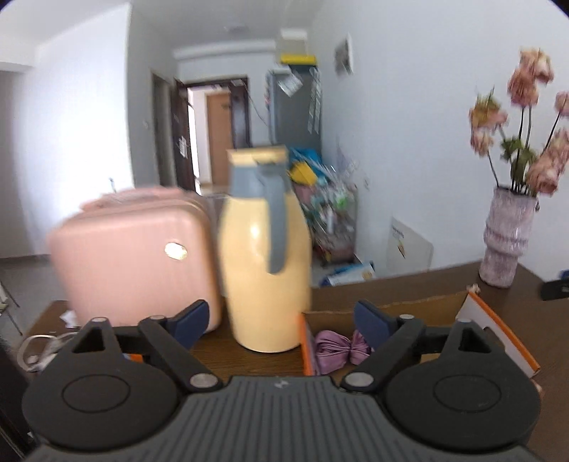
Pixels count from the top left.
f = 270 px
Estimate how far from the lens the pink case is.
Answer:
Close to 0.348 m.
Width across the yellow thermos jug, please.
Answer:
0.132 m, roughly.
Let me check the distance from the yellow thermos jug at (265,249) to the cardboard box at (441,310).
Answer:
They're about 0.334 m apart.
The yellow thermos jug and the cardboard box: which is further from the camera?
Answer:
The farther one is the cardboard box.
